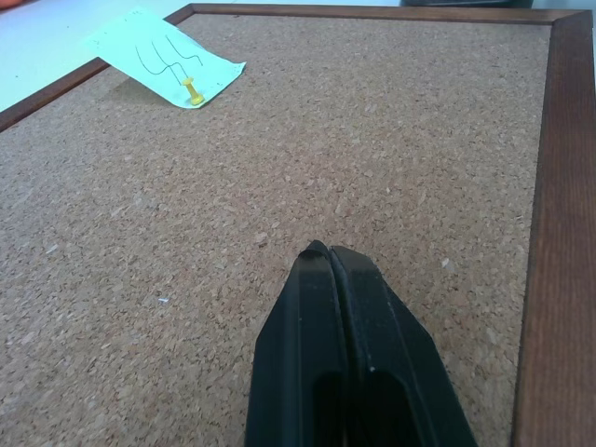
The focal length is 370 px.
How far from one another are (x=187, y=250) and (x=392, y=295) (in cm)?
7.2

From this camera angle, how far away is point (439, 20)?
226 mm

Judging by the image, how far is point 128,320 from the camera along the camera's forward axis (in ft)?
0.351

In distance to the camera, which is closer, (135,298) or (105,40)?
(135,298)

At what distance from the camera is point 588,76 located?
0.524 ft

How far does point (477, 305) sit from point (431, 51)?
158 millimetres

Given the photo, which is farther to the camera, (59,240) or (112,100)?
(112,100)

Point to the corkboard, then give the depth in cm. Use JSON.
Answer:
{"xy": [372, 168], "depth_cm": 13.9}

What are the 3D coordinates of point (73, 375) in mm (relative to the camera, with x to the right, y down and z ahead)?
(-60, 40, 98)

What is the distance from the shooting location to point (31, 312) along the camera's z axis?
0.373 feet

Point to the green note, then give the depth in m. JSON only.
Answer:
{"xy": [169, 56], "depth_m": 0.205}

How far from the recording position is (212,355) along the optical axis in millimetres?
96

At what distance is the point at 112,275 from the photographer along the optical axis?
11.9 centimetres

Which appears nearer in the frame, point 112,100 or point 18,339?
point 18,339

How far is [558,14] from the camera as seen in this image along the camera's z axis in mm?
205

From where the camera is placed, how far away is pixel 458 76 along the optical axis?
0.580ft

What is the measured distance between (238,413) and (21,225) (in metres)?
0.119

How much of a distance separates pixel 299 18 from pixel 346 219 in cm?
20.6

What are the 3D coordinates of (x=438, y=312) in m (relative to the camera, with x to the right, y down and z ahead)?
(0.037, 0.023, 0.096)
